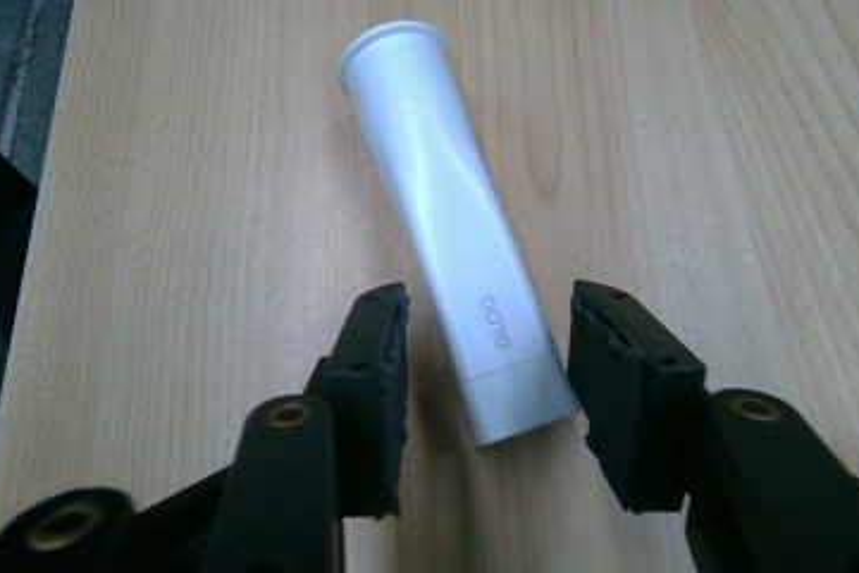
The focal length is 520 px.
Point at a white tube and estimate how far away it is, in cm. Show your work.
Location: (399, 87)
Edges: (413, 243), (500, 210)
Span in pixels = √((500 − 413)² + (243 − 210)²) = 93 px
Real span ≈ 1.8 cm
Depth = focal length × real span / span in pixels = 520 × 1.8 / 93 = 10.1 cm
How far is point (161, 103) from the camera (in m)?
0.135
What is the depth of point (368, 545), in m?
0.104
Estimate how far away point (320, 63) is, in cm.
13.9
